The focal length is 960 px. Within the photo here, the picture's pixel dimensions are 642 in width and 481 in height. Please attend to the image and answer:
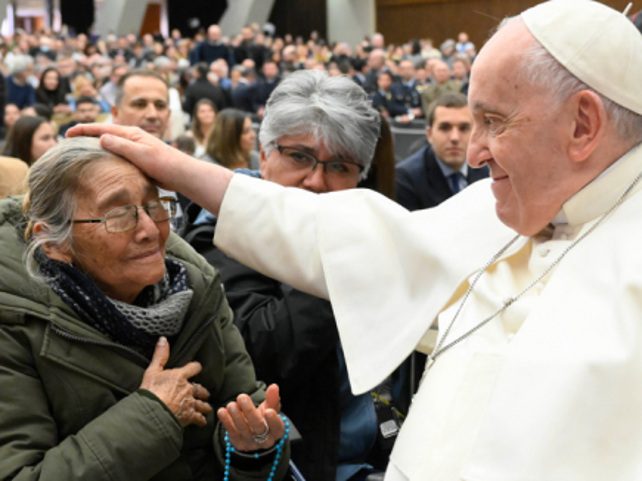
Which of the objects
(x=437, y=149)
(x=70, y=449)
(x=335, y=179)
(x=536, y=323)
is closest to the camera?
(x=536, y=323)

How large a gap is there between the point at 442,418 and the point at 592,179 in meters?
0.50

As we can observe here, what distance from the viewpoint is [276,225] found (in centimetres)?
197

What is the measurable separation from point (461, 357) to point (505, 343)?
0.09m

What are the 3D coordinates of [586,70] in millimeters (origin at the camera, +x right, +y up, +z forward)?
(453, 291, 1618)

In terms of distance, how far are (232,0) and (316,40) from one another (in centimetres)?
380

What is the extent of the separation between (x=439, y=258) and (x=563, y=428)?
535 mm

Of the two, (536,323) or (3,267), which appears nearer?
(536,323)

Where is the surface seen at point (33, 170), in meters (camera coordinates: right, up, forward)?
(-0.62, 0.15, 2.08)

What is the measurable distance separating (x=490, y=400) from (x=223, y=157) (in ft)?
16.6

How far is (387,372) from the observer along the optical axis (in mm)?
1840

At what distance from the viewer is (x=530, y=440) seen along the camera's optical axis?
4.85 ft

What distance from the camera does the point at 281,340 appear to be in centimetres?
247

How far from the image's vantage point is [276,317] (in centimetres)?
250

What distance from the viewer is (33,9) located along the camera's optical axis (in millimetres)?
35322

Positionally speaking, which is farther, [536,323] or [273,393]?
[273,393]

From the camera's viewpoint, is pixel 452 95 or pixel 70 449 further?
pixel 452 95

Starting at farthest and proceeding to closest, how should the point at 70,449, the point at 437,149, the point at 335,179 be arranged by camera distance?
the point at 437,149
the point at 335,179
the point at 70,449

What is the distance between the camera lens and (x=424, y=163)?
5226 mm

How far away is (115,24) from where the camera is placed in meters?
30.5

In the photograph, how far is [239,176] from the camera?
2016 mm

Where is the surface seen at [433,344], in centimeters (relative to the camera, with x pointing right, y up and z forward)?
(24, -22, 203)

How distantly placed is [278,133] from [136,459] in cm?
121
